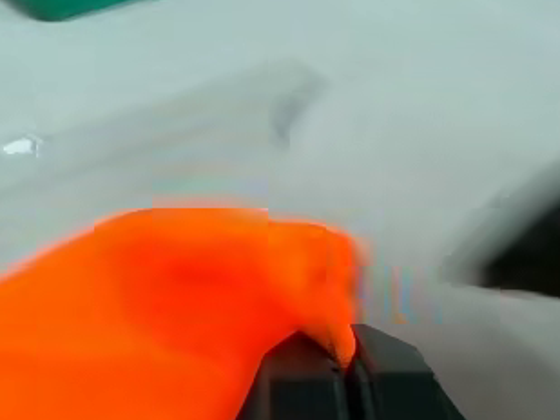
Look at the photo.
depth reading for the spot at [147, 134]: 272 mm.
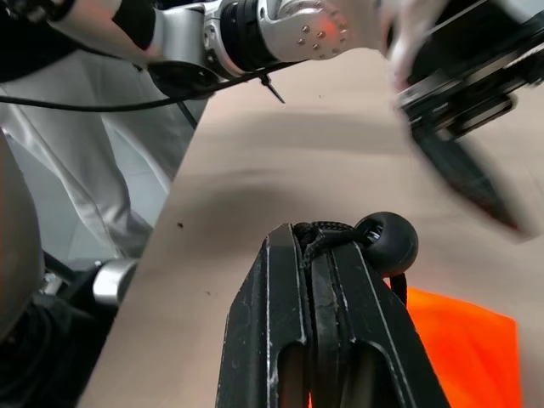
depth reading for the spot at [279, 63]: 277 mm.
